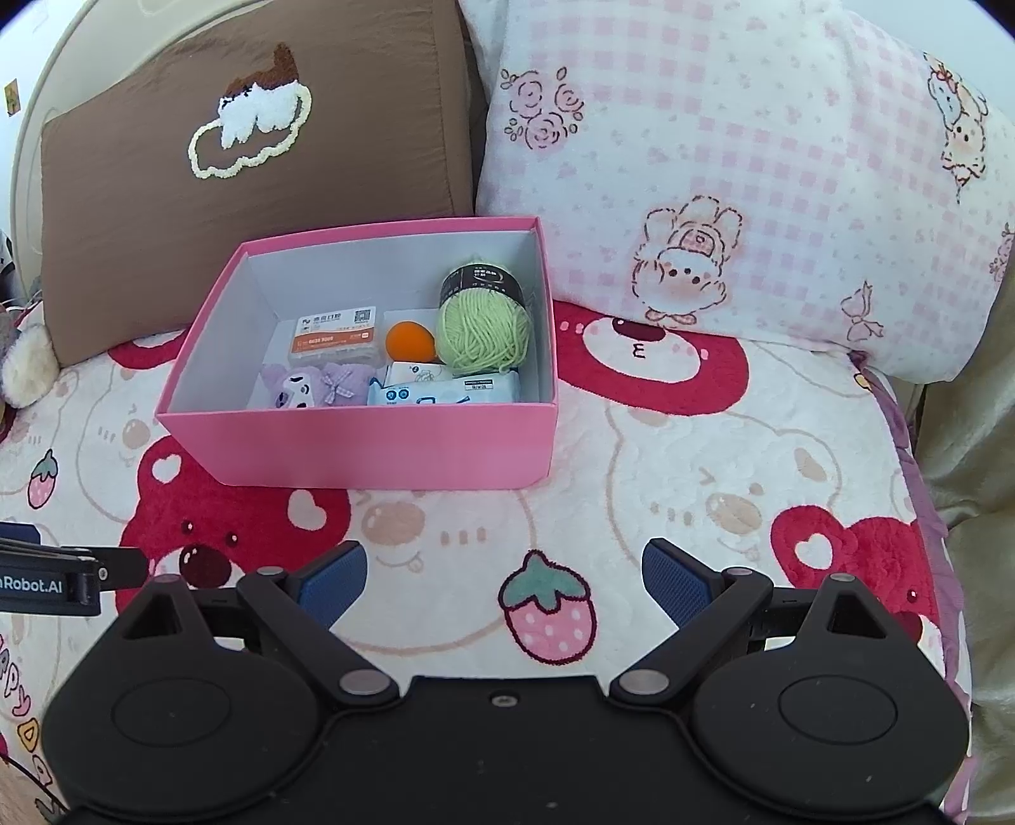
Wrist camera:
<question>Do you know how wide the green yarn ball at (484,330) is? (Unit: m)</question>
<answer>Somewhere near 0.074m.</answer>
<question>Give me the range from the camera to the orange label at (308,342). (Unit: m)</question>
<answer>Roughly 0.404m from the viewpoint.</answer>
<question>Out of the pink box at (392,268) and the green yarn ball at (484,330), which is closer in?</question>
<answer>The green yarn ball is the nearer one.</answer>
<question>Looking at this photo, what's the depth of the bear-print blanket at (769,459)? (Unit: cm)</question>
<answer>Roughly 36.3cm from the viewpoint.</answer>
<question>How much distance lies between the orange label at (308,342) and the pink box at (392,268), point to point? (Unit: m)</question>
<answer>~0.106m</answer>
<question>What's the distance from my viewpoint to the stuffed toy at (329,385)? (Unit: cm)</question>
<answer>Roughly 37.5cm from the viewpoint.</answer>
